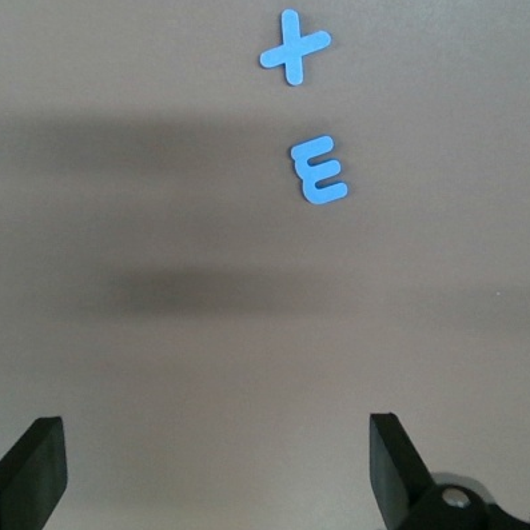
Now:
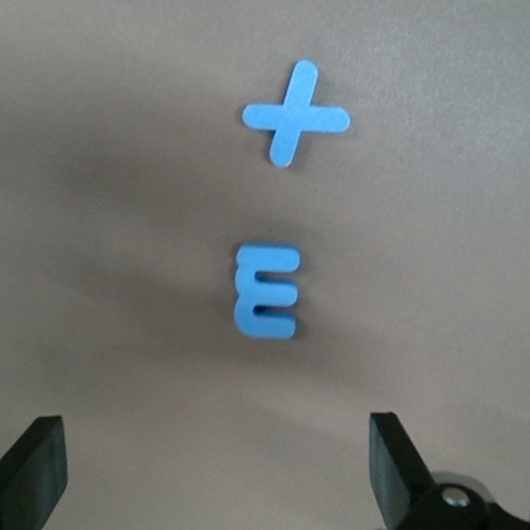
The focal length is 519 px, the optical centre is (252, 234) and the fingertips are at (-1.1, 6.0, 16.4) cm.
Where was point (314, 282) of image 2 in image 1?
[348, 153]
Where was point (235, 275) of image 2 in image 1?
[295, 168]
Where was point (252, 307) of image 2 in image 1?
[314, 184]
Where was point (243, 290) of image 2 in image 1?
[304, 175]
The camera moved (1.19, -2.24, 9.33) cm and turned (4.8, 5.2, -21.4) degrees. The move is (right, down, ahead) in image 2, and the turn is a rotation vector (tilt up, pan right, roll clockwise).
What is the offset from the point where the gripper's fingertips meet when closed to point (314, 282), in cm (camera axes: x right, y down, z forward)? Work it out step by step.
Same point in image 1: (348, 153)
Lens distortion: small
Without the rotation = (348, 153) rotated by (-4.8, -5.2, 21.4) degrees = (315, 228)
Disparity in y = 228 − 282 = -54 px
Pixels from centre = 228 − 234 = -6 px
Depth = (focal length × move down − pixels from centre × move ahead) / disparity = (519 × (-2.24) − (-6) × 9.33) / (-54) = (-1162.56 − (-55.98)) / (-54) = -1106.58 / (-54) = 20.5 cm
Right of the camera = (x − centre x) × depth / focal length = (314 − 252) × 20.5 / 519 = 2.4 cm
Down from the camera = (y − centre y) × depth / focal length = (282 − 234) × 20.5 / 519 = 1.9 cm
From the fingertips = (right, down, depth) − fingertips = (2.4, 1.9, 20.5) − (-1.1, 6.0, 16.4) = (3.5, -4.1, 4.1) cm
Between the fingers? no
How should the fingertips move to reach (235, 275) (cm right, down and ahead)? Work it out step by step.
Same point in image 1: (295, 168)
Lens distortion: small
Without the rotation = (295, 168) rotated by (-4.8, -5.2, 21.4) degrees = (262, 222)
Disparity in y = 222 − 275 = -53 px
Pixels from centre = 222 − 234 = -12 px
Depth = (focal length × move down − pixels from centre × move ahead) / disparity = (519 × (-2.24) − (-12) × 9.33) / (-53) = (-1162.56 − (-111.96)) / (-53) = -1050.6 / (-53) = 19.8 cm
Right of the camera = (x − centre x) × depth / focal length = (235 − 252) × 19.8 / 519 = -0.6 cm
Down from the camera = (y − centre y) × depth / focal length = (275 − 234) × 19.8 / 519 = 1.6 cm
From the fingertips = (right, down, depth) − fingertips = (-0.6, 1.6, 19.8) − (-1.1, 6.0, 16.4) = (0.5, -4.4, 3.4) cm
Between the fingers? no
